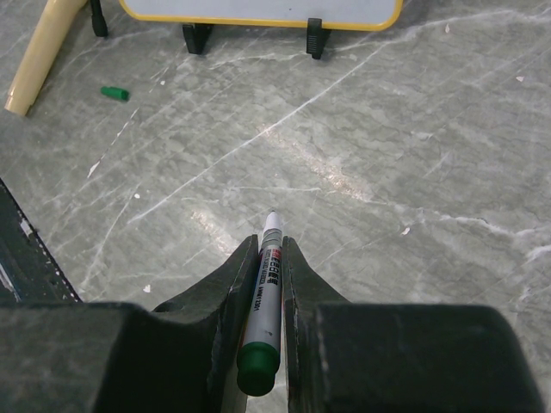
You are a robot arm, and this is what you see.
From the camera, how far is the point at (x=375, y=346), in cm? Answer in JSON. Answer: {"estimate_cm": 3.2}
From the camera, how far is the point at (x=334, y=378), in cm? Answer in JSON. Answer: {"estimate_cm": 3.1}
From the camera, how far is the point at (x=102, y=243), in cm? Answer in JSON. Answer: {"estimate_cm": 39.1}
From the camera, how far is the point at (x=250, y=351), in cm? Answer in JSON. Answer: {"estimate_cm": 8.3}
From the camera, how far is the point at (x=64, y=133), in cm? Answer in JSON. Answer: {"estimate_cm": 45.9}
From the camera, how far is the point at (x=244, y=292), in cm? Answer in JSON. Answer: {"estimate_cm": 9.9}
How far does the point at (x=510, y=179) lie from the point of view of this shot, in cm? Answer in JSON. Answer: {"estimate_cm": 25.7}
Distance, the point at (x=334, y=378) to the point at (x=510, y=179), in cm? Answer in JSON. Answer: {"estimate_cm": 28.6}
